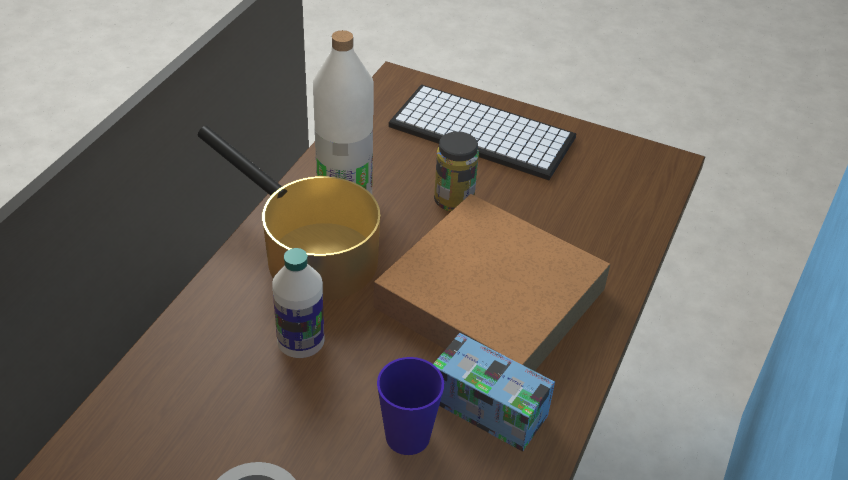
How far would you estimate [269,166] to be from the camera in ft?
6.735

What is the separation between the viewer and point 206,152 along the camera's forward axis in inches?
71.02

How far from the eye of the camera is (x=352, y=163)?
1.540 metres

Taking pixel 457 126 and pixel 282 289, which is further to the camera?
pixel 457 126

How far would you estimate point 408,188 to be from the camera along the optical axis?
1681 mm

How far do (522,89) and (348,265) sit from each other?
1.629 meters

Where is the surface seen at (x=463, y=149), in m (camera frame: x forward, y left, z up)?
(1.568, -0.060, 0.138)

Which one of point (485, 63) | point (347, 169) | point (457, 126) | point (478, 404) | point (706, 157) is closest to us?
point (478, 404)

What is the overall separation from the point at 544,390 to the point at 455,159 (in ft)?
1.394

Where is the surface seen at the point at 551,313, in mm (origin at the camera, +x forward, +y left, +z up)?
(1419, -176, -102)

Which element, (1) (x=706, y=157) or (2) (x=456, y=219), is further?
(1) (x=706, y=157)

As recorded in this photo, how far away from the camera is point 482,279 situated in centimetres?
146.1

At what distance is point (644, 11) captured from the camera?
10.850ft

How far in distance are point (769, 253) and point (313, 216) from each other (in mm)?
1370

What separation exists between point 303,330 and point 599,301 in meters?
0.444

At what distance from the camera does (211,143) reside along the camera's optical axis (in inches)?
61.57

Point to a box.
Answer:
(493, 391)

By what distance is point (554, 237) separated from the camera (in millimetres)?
1531
